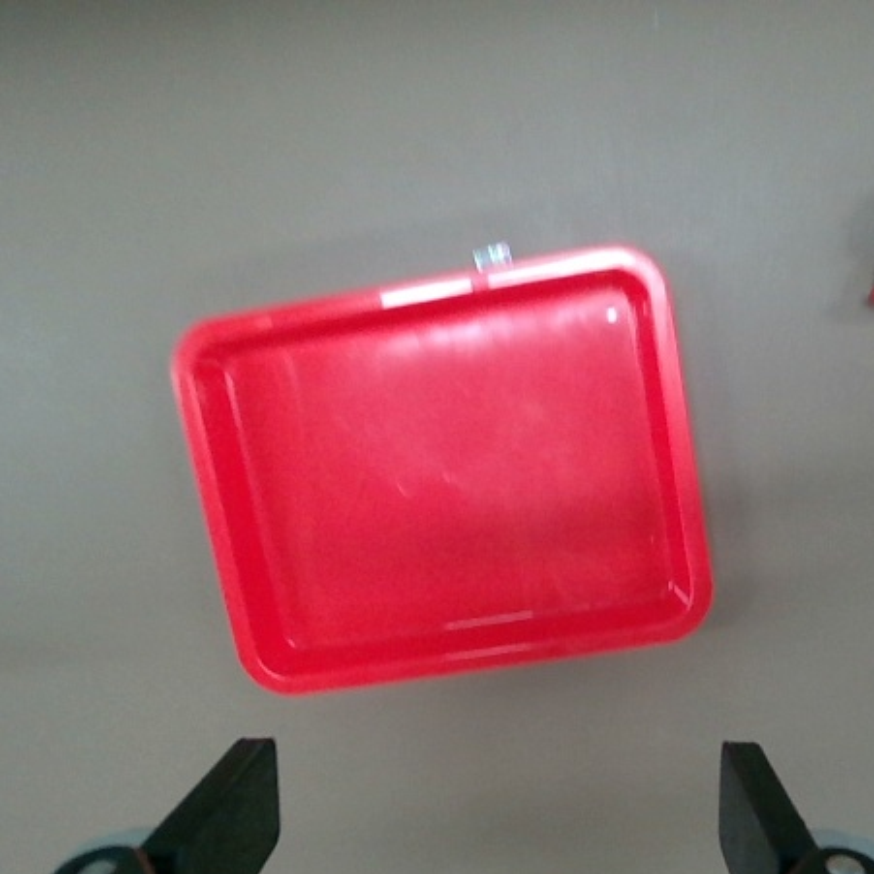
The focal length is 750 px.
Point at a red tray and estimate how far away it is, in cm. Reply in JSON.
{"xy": [448, 466], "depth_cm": 52.4}
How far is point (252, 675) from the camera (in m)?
0.522
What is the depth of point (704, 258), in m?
0.499
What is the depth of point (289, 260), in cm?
51.1
